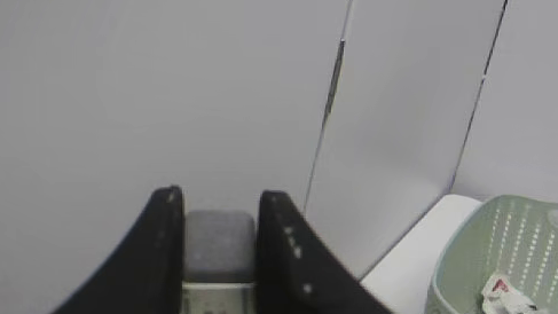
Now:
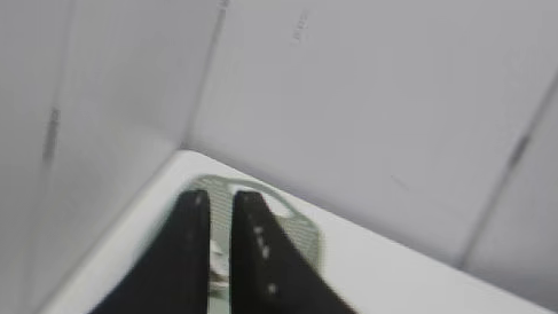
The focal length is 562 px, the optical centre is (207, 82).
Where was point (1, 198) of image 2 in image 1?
[281, 145]
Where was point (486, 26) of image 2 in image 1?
out of view
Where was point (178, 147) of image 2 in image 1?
[444, 192]
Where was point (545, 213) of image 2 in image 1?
out of view
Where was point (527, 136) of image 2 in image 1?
out of view
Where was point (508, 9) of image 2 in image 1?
out of view
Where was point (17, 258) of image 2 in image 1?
hidden
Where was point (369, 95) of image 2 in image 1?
out of view
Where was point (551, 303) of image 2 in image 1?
out of view
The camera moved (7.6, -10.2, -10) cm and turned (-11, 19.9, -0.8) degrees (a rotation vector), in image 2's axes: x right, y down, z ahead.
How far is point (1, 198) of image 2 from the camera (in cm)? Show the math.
Same point in image 1: (281, 145)
Lens distortion: small
Without the rotation = (281, 145) rotated by (11, -19.9, 0.8) degrees = (83, 35)
Disparity in y = 35 - 198 = -163 px
Pixels from centre = 35 - 82 = -47 px
Depth = (focal length × move down - pixels from centre × move ahead) / disparity = (562 × (-10.2) - (-47) × (-10)) / (-163) = (-5732.4 - 470) / (-163) = -6202.4 / (-163) = 38.1 cm
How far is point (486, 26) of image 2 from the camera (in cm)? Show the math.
Same point in image 1: out of view, so can't triangulate
Estimated depth ≈ 66.3 cm
